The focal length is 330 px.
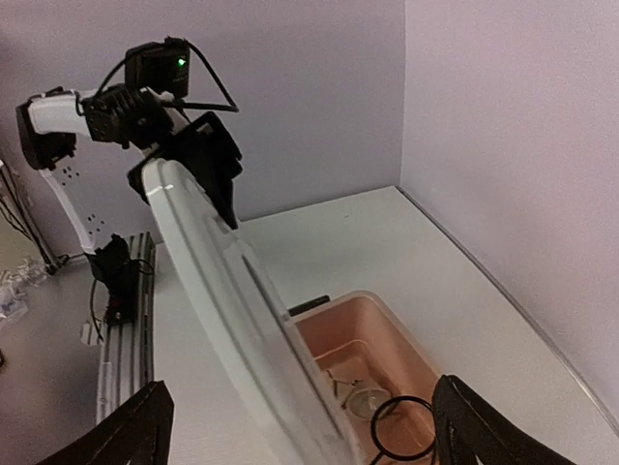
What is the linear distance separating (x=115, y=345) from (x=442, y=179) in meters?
0.83

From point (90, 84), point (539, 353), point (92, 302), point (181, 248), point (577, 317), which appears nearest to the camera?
point (181, 248)

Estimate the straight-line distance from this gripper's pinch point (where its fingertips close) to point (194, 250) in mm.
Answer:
99

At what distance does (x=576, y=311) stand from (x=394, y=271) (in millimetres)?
390

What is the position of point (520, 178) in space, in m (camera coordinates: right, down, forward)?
(0.410, -0.102, 0.526)

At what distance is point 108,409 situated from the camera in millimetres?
454

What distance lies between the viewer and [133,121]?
0.21 m

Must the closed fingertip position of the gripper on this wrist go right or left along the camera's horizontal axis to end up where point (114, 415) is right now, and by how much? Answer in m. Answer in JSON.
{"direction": "left", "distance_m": 0.049}

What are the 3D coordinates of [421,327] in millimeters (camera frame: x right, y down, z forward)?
(219, 175, 572)

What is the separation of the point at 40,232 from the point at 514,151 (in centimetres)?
112.8

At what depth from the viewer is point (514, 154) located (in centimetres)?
52.6

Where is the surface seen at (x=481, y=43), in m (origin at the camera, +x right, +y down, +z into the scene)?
(0.346, -0.367, 0.507)

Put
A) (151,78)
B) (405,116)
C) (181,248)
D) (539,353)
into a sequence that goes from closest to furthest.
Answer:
(181,248) < (151,78) < (539,353) < (405,116)

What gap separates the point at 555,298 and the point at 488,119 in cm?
37.0

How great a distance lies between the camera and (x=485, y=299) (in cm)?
59.9

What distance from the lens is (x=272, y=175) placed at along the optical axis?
853 mm

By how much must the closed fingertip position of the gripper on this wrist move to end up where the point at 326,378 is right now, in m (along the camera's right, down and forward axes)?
(0.040, 0.184, 0.413)

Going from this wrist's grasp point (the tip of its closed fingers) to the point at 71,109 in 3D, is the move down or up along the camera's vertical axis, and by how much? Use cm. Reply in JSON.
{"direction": "up", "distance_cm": 21.8}

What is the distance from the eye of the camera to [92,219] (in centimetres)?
55.5

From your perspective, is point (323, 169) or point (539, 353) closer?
point (539, 353)

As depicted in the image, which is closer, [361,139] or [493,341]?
[493,341]

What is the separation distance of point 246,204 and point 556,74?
764mm

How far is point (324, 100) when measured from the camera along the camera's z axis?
0.78 m

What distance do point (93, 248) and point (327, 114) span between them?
62.1 cm

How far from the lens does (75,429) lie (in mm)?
417

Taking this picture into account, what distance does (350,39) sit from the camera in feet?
2.30

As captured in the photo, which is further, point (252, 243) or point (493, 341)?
point (252, 243)
